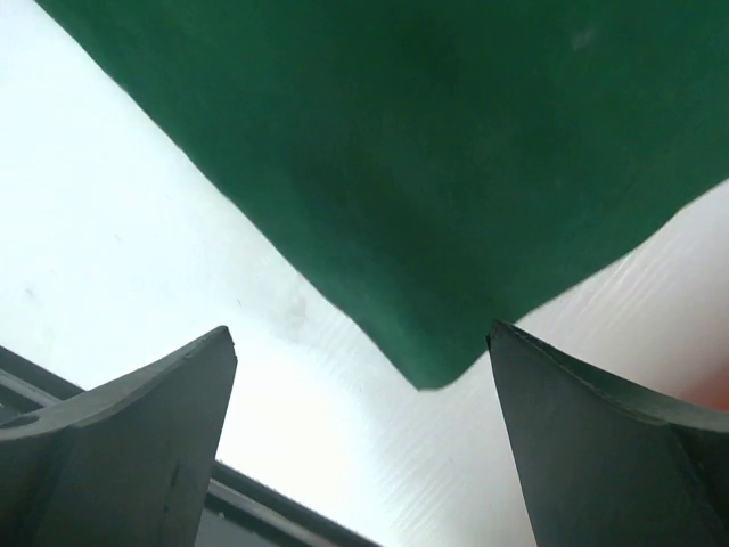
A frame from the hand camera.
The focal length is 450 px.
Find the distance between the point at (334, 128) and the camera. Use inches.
I'd estimate 7.5 inches.
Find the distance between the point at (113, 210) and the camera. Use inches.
I'd estimate 8.4 inches.
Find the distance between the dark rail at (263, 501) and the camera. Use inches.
I'd estimate 10.8 inches.
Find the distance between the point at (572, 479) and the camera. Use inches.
I'd estimate 3.5 inches.
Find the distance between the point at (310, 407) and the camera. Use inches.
I'd estimate 9.7 inches.
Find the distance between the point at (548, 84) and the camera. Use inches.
I'd estimate 6.9 inches.
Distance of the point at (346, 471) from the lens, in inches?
Approximately 10.2 inches.
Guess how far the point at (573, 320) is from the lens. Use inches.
8.4 inches or so.
